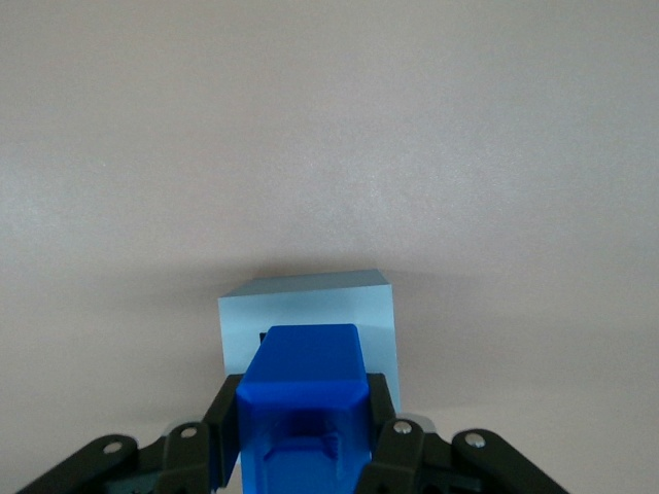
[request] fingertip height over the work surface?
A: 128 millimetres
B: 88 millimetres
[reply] A
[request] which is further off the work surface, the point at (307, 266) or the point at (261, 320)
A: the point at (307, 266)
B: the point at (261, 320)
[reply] B
